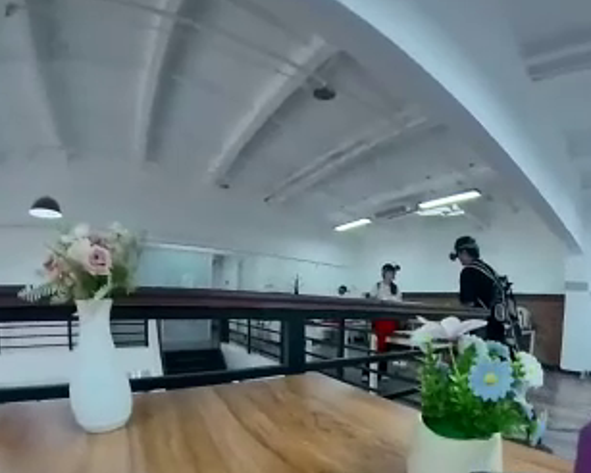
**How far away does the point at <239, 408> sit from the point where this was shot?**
20.0 inches

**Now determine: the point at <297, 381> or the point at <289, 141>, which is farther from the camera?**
the point at <289, 141>

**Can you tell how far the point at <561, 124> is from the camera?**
101.6 inches

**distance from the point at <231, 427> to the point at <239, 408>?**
3.5 inches

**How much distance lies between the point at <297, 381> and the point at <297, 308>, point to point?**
9.9 inches

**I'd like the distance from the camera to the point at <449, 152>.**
151.1 inches

